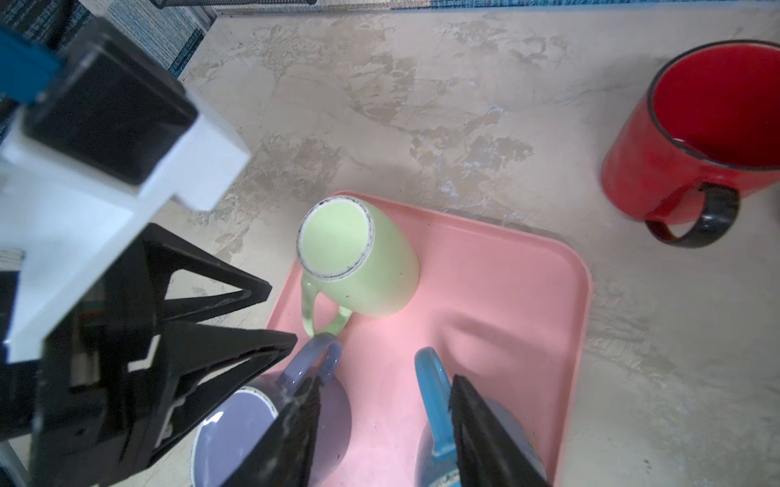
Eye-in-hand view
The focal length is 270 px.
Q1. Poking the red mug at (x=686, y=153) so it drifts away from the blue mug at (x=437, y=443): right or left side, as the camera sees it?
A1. Left.

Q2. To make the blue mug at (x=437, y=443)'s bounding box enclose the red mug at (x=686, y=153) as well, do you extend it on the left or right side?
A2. Right.

